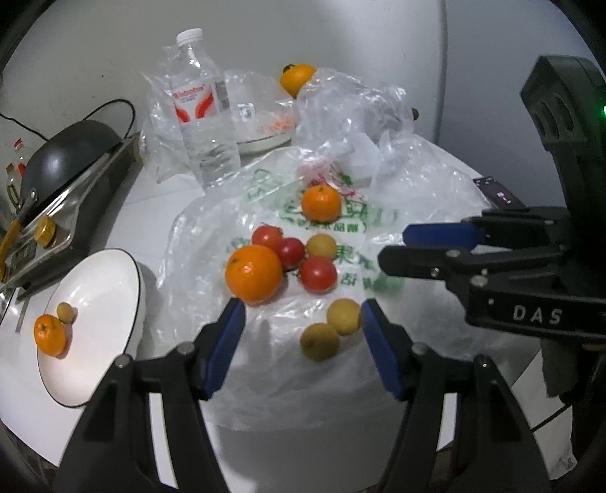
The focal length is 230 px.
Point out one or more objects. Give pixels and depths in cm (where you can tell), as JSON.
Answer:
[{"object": "white plate", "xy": [102, 281], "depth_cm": 18.7}, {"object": "printed plastic bag", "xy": [333, 228], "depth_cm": 23.4}, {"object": "mandarin", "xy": [50, 334]}, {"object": "water bottle", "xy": [205, 114]}, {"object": "small yellow fruit", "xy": [66, 312]}]

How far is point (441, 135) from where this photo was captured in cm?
50.2

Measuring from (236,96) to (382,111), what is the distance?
0.793ft

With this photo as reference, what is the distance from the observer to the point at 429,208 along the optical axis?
0.224 metres

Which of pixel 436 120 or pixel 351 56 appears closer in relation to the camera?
pixel 351 56

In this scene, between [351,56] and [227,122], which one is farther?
[351,56]

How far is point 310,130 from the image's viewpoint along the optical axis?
0.814 feet

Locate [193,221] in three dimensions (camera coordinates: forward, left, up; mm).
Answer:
(178, 90, 19)

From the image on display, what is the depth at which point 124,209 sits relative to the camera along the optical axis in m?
0.311

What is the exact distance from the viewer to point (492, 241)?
114mm

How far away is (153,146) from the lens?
1.023 ft

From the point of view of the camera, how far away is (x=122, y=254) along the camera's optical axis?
18.6 cm

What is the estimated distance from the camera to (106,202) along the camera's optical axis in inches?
12.56

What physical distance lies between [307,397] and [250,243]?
0.151 meters

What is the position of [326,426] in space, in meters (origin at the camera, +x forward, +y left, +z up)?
(0.110, -0.015, -0.111)

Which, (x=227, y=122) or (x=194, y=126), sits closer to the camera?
(x=194, y=126)

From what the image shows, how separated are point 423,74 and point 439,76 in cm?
8.9

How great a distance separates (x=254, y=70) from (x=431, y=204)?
1.752ft
